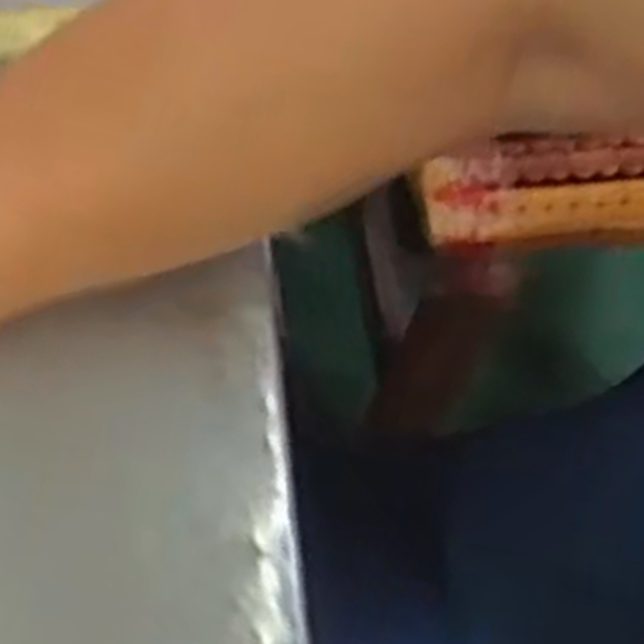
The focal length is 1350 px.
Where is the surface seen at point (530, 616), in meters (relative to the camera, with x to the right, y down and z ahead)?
(0.084, 0.120, 0.571)

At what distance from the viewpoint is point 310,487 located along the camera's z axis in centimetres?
62.8

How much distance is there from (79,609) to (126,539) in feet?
0.081

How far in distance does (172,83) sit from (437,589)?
30.9cm

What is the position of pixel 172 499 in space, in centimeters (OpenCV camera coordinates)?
(-4.5, 5.4, 40.5)

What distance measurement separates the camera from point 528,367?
1.233 metres

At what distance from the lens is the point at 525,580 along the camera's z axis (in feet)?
1.896

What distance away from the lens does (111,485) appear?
0.404 meters

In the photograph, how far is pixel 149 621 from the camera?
0.391 meters

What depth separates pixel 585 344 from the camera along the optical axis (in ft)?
4.061

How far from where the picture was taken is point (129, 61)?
0.334m

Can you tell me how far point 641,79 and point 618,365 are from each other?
3.063 ft

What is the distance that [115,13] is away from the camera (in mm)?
335

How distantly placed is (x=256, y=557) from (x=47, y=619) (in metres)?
0.064

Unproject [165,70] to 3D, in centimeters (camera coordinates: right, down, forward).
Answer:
(-3.9, -6.3, 33.6)

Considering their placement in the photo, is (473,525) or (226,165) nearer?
(226,165)

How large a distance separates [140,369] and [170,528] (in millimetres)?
50

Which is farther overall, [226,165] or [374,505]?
[374,505]

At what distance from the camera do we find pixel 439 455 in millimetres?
649

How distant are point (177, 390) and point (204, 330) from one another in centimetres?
2.2
